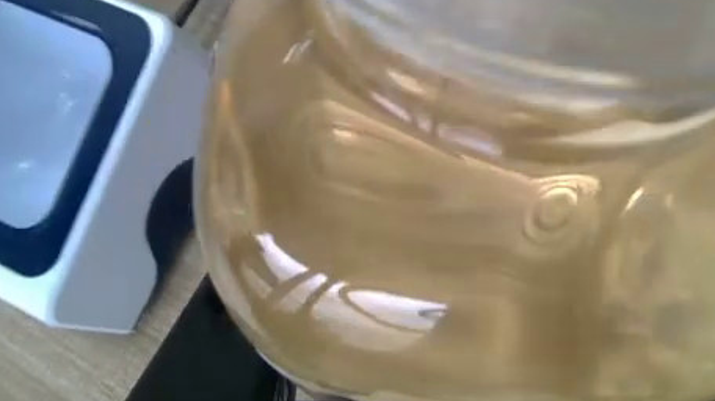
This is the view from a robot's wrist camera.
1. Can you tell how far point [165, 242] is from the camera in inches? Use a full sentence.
The estimated depth of point [165, 242] from the camera is 8.0 in.
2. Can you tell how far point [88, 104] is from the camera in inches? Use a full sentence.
The estimated depth of point [88, 104] from the camera is 6.6 in.
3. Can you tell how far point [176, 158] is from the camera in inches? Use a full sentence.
The estimated depth of point [176, 158] from the camera is 7.3 in.
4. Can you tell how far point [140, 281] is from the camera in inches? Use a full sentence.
The estimated depth of point [140, 281] from the camera is 7.8 in.
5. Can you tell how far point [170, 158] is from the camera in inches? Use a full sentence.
The estimated depth of point [170, 158] from the camera is 7.3 in.
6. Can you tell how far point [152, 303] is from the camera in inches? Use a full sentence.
The estimated depth of point [152, 303] from the camera is 8.5 in.
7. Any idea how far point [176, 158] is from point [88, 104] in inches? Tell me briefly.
Straight-line distance, point [176, 158] to point [88, 104]: 1.3 in.
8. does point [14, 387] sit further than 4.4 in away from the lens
yes
